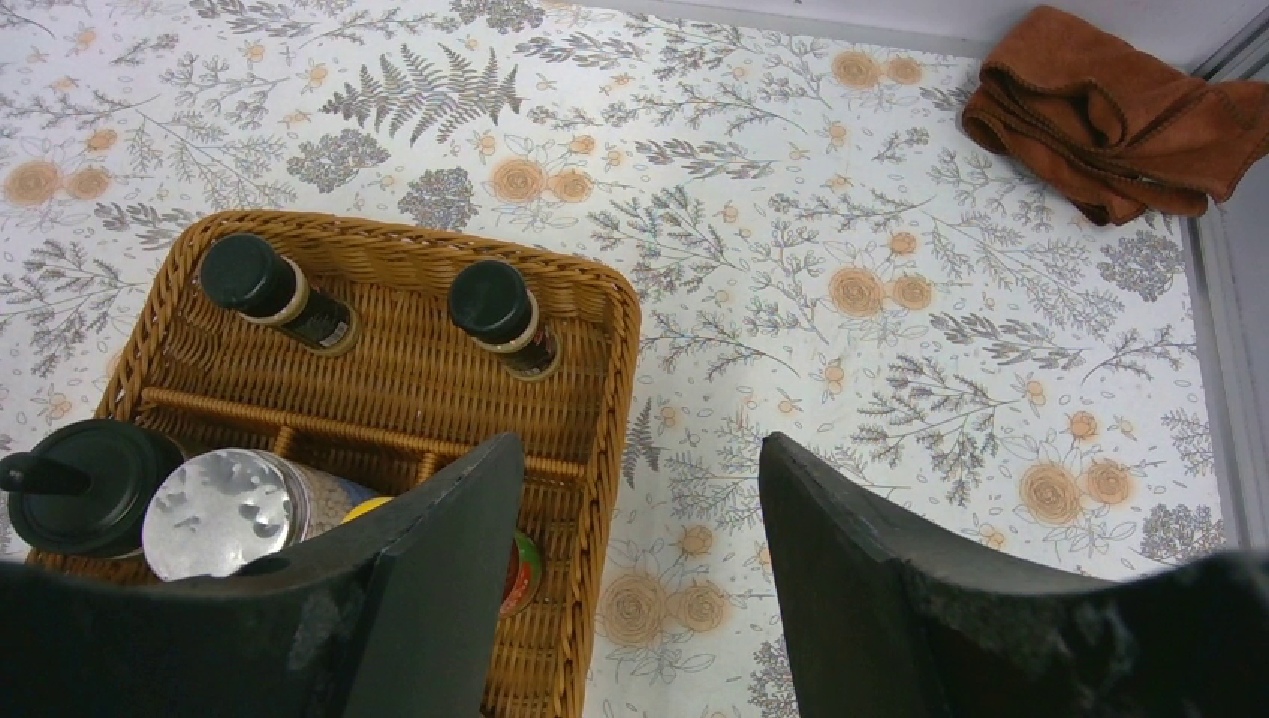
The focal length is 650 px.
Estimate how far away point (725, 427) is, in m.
0.427
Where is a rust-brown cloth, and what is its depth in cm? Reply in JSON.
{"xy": [1144, 138], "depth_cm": 46.7}
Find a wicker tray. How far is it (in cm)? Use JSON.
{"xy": [376, 412], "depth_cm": 41.7}
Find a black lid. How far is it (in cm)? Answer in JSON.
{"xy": [491, 310], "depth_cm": 32.4}
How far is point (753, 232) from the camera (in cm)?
47.6
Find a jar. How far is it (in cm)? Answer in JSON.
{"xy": [244, 501], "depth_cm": 25.0}
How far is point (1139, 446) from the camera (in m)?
0.429
